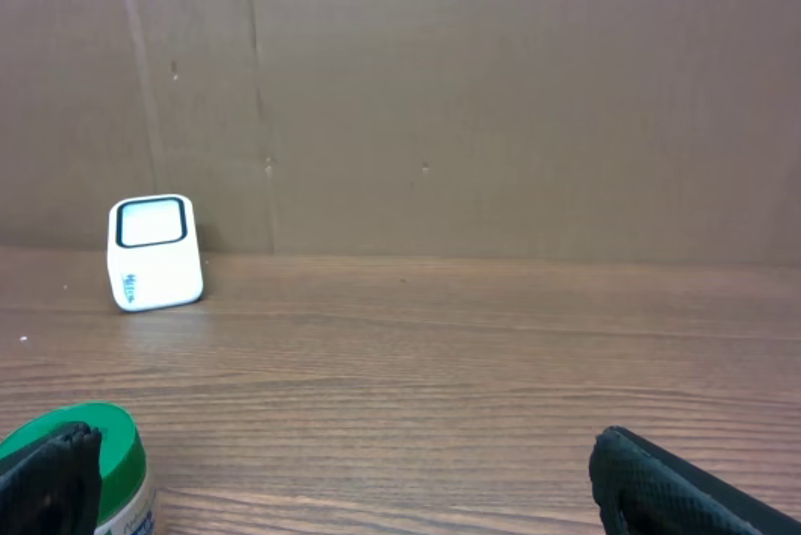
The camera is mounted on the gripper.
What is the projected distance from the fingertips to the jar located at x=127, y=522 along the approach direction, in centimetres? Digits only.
8.8
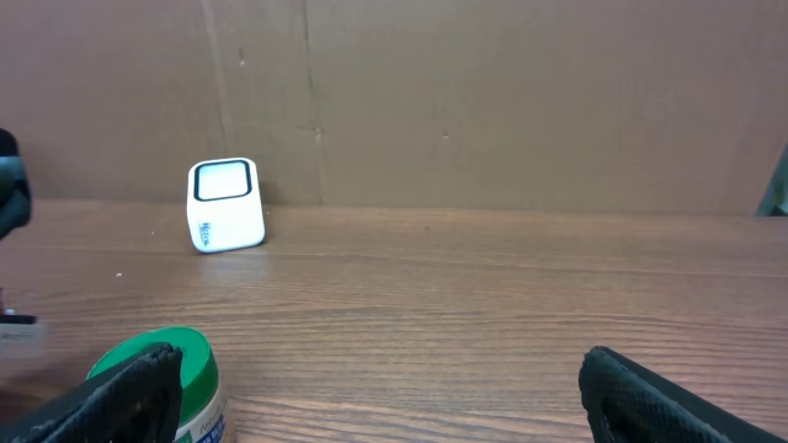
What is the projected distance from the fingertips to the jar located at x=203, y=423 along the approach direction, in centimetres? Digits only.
8.8
